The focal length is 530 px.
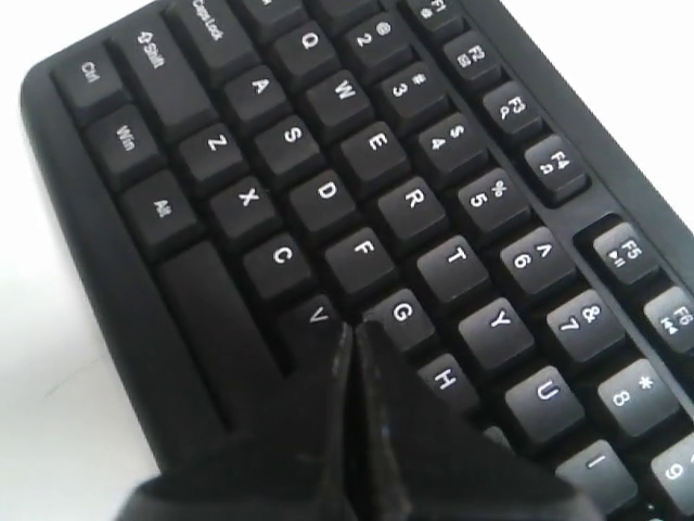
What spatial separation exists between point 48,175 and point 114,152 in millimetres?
23

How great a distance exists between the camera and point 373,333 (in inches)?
4.23

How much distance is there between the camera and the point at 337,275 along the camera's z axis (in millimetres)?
138

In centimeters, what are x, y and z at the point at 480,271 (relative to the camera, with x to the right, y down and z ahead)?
(3.4, 0.8, 13.6)

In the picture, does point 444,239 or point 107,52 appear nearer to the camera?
point 444,239

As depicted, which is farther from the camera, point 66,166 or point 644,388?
point 66,166

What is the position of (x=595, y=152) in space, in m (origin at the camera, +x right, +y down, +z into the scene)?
(0.067, -0.023, 0.145)

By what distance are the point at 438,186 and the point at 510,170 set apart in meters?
0.02

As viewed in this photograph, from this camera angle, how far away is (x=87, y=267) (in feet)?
0.49

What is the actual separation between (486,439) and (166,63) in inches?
5.40

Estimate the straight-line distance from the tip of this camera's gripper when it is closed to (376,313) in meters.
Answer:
0.02

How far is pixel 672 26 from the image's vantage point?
0.17 meters

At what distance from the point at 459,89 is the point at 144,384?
117mm

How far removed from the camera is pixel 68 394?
0.15 m

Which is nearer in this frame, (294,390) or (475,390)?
(294,390)

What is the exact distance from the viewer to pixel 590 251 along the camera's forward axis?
136mm

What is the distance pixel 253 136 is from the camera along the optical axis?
0.15 m

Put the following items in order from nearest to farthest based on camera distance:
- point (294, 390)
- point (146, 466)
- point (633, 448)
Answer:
point (294, 390) < point (633, 448) < point (146, 466)

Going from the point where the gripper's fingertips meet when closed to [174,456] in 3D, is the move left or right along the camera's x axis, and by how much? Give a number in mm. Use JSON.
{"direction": "left", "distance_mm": 45}

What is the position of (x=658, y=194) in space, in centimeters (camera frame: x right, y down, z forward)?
(8.2, -1.2, 14.1)

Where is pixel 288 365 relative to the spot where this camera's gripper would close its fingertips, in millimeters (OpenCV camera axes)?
(-16, -2, 15)

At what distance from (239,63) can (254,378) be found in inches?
3.51

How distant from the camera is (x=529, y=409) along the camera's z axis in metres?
0.13

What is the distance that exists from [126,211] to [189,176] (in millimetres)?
20

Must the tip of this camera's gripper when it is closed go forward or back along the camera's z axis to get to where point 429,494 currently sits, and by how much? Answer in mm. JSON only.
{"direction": "back", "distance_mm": 67}

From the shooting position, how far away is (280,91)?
0.15 meters

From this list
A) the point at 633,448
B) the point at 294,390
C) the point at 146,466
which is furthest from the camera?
the point at 146,466
